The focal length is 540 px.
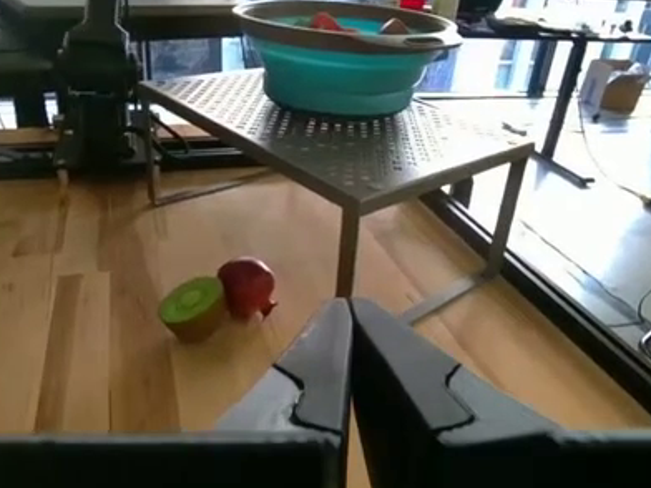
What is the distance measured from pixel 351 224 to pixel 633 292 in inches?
82.28

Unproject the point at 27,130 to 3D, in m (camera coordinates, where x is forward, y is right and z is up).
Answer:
(0.760, -0.436, 0.166)

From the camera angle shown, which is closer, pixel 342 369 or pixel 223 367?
pixel 342 369

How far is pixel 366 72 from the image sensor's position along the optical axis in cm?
42.3

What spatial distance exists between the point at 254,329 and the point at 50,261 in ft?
0.69

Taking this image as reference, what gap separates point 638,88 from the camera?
409.5cm

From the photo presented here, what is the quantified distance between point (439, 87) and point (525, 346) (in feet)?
12.25

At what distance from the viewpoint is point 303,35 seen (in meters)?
0.40

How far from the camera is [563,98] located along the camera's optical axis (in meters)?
3.05

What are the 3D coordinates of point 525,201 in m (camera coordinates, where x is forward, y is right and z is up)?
(2.740, 1.002, 0.214)

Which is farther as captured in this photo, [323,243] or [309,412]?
[323,243]

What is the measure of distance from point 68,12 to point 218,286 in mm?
724

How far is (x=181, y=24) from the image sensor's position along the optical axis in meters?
1.03

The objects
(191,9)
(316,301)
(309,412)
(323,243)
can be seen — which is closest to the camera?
(309,412)

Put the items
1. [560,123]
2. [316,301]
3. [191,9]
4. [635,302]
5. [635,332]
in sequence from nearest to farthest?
[316,301]
[191,9]
[635,332]
[635,302]
[560,123]

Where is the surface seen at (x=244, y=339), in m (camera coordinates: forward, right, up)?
(0.422, -0.063, -0.074)

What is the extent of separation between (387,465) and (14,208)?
1.962ft

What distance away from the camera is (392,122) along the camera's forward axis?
483 millimetres

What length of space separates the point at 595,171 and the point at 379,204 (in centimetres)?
326.5

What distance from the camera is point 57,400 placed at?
35.0 centimetres

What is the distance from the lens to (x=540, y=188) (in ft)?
9.54

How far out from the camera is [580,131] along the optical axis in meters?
3.82

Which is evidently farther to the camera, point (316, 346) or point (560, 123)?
point (560, 123)
